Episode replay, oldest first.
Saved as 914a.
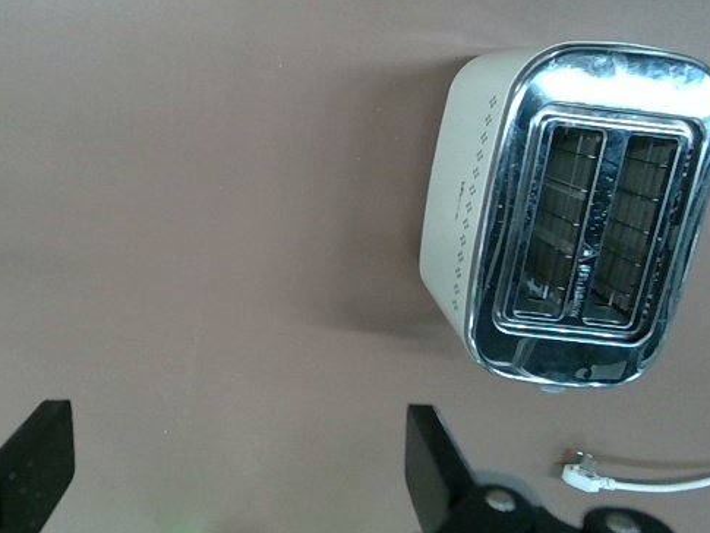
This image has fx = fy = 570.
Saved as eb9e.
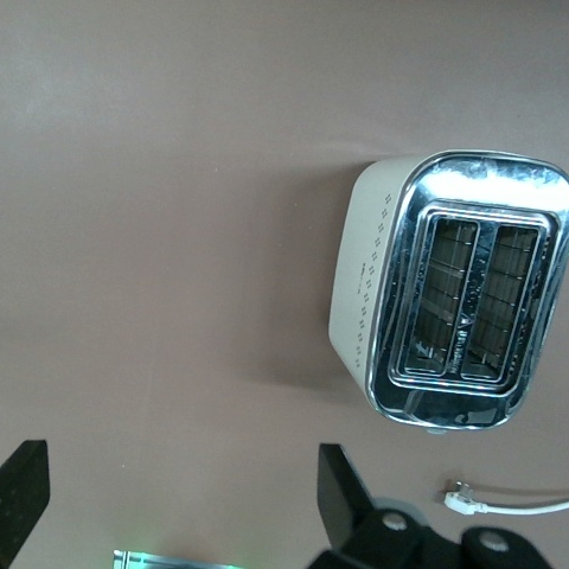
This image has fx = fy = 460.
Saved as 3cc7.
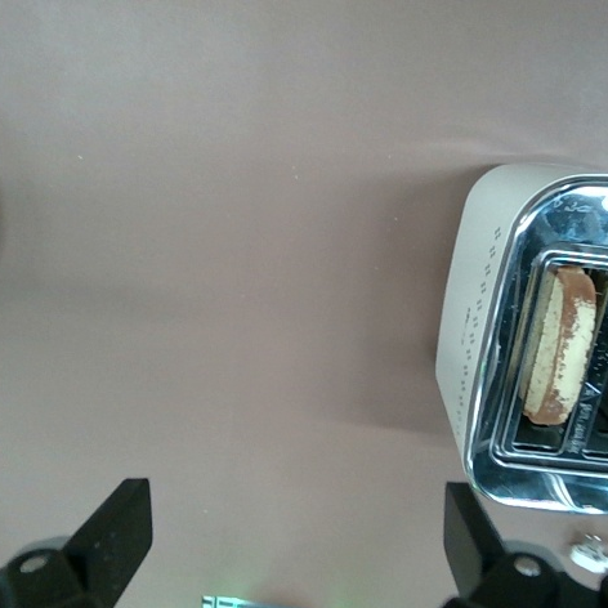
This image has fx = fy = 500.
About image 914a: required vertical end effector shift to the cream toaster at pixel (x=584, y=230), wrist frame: 0.017 m up
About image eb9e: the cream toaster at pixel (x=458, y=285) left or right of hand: right
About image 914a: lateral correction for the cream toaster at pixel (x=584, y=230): right
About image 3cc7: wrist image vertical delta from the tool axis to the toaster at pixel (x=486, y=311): 0.039 m up
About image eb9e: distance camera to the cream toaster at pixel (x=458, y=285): 0.410 m
